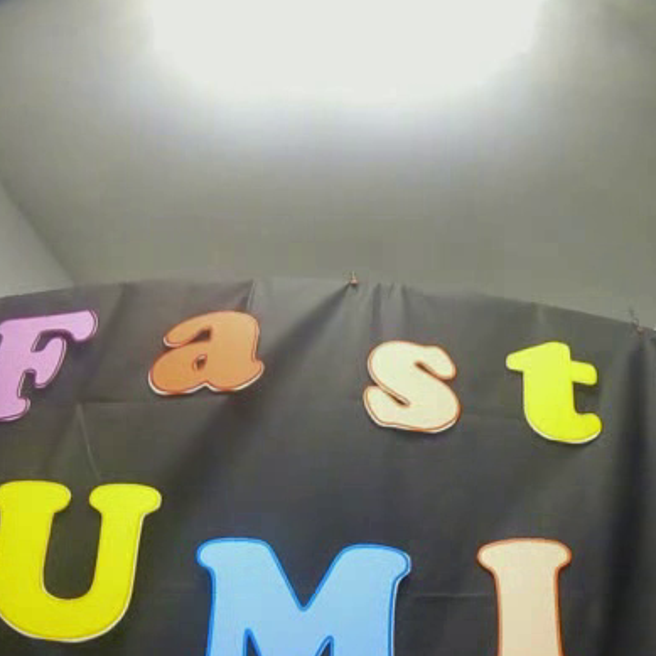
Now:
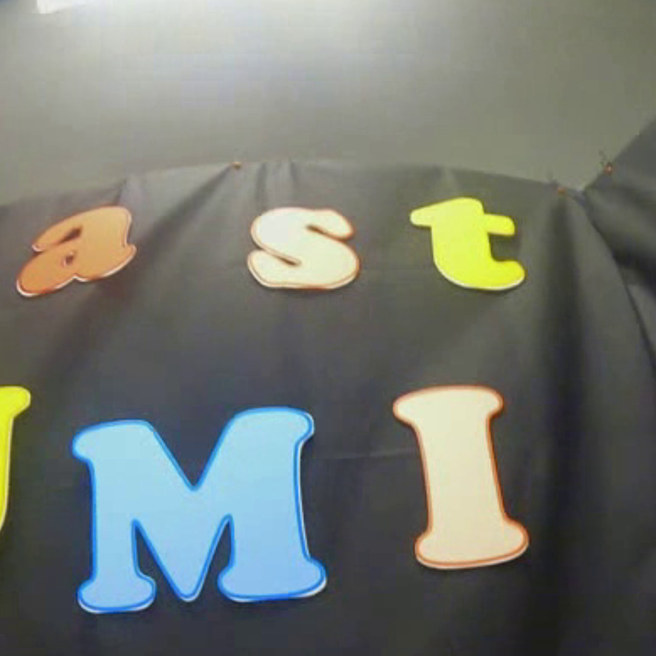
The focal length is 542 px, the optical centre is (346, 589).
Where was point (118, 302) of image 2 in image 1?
[245, 419]
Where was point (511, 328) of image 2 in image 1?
[584, 479]
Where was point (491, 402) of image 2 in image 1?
[561, 555]
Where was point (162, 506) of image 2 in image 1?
[273, 620]
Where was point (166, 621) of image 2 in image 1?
out of view
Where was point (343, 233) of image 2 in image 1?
[447, 374]
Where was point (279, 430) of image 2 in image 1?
[380, 567]
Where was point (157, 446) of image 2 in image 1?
[274, 566]
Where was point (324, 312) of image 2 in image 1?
[426, 453]
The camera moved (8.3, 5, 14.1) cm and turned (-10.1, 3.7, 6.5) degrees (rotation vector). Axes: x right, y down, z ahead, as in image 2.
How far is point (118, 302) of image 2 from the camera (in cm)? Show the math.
In image 1: (245, 419)
Lens distortion: too large to triangulate
Estimated depth ≈ 71.7 cm
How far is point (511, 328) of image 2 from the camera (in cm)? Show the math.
In image 1: (584, 479)
Lens distortion: too large to triangulate
Estimated depth ≈ 80.1 cm
